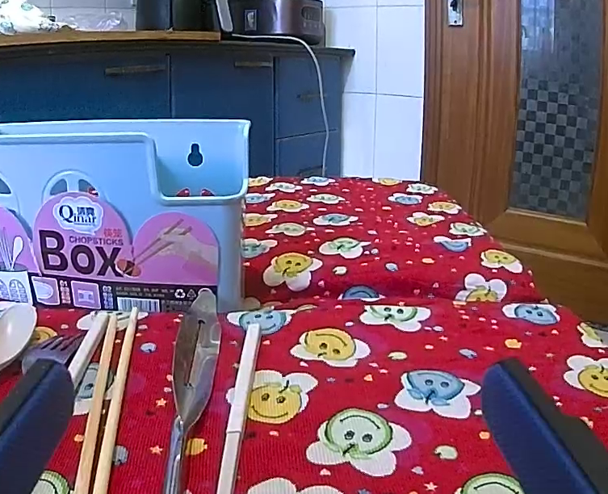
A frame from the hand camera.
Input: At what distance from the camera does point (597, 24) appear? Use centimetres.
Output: 112.1
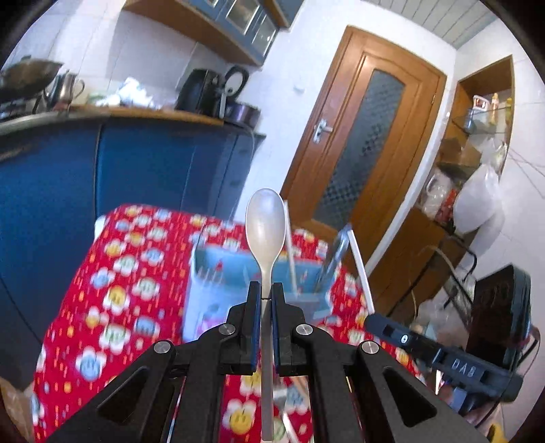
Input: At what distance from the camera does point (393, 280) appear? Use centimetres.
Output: 120.5
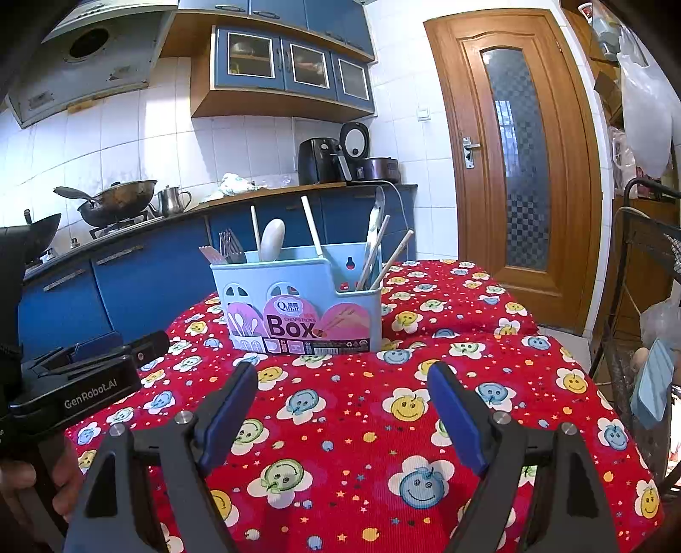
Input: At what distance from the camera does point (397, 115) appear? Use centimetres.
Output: 134.1
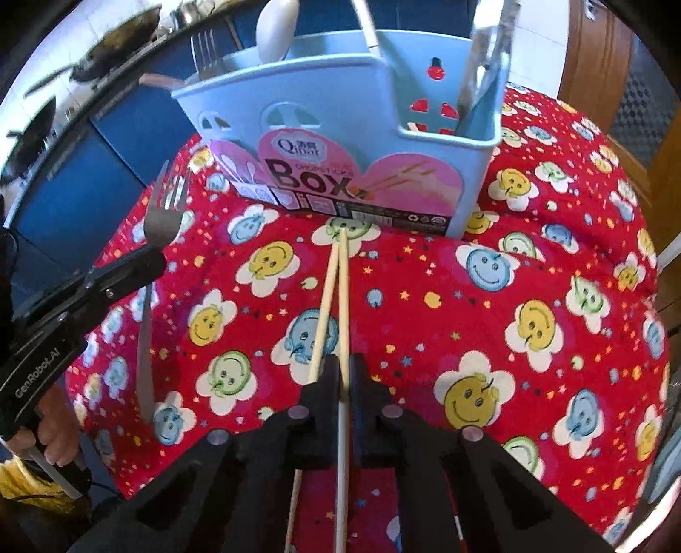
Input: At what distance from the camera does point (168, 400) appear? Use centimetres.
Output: 13.5
